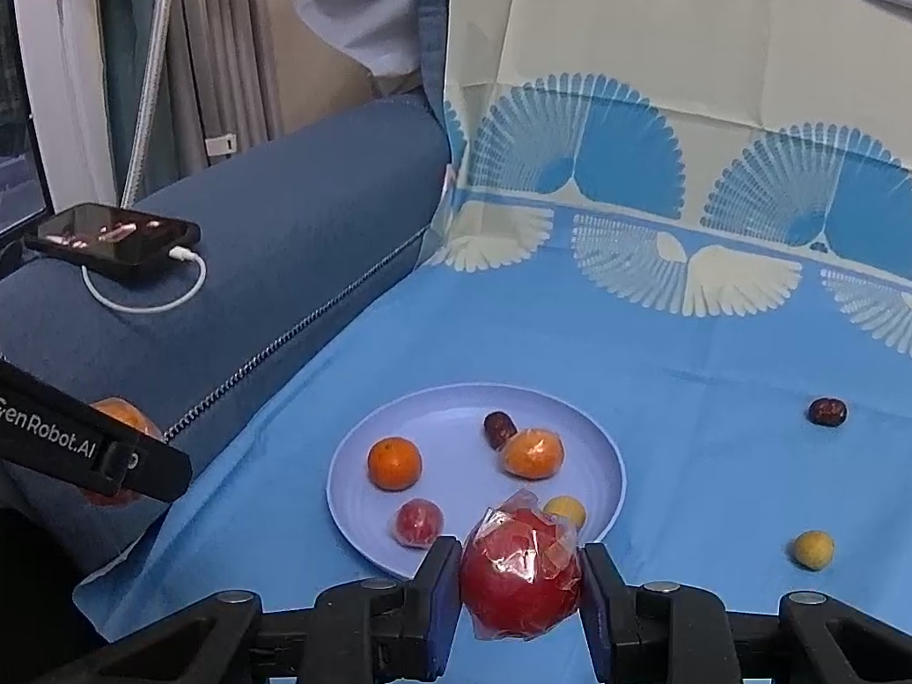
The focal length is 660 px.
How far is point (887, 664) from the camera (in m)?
0.073
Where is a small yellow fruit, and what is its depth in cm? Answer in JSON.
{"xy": [813, 548], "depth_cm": 38.2}
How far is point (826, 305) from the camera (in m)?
0.653
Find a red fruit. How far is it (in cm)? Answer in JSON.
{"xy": [519, 576], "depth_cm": 12.8}
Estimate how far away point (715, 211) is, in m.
0.725
